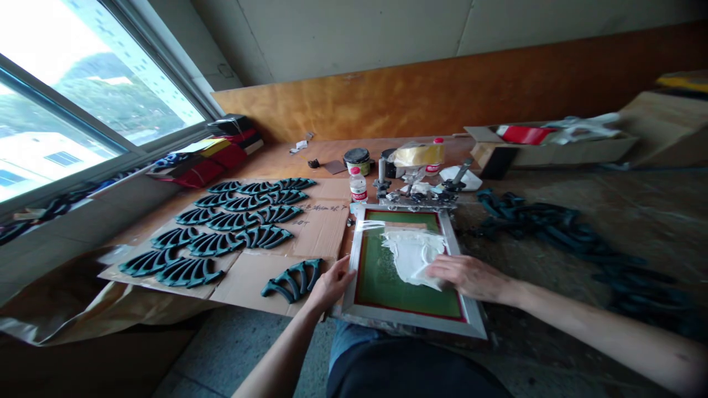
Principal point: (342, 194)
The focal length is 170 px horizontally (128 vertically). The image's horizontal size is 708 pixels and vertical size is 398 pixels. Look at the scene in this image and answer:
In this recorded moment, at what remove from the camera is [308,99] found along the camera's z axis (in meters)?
1.091

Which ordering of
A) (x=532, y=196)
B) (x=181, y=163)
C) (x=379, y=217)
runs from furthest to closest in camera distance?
(x=181, y=163) > (x=532, y=196) > (x=379, y=217)

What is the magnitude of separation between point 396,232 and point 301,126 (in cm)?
123.2

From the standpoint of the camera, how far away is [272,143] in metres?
1.469

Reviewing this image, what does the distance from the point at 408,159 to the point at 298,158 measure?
94.5cm

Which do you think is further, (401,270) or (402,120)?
(402,120)

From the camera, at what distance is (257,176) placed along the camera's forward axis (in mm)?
1042

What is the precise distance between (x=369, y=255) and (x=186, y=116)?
2134 mm

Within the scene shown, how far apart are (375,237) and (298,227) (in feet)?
1.039

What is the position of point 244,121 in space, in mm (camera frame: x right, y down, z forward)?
(-729, -717, 1259)

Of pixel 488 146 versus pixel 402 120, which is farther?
pixel 402 120

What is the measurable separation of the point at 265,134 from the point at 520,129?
1.561 metres

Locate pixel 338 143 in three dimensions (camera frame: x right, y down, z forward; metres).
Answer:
(-0.029, -0.508, 1.299)

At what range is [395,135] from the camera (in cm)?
122.0

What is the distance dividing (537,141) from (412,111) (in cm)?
65.1

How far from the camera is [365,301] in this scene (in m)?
0.360

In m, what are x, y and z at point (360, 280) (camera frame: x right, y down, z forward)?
(0.044, 0.271, 0.401)

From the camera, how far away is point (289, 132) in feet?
4.422

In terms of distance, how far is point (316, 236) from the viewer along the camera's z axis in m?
0.616

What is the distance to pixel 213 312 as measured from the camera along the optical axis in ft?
3.719

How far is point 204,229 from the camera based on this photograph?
72.1 centimetres

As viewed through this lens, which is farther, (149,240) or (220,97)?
(220,97)

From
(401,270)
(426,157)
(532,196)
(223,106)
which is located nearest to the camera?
(426,157)
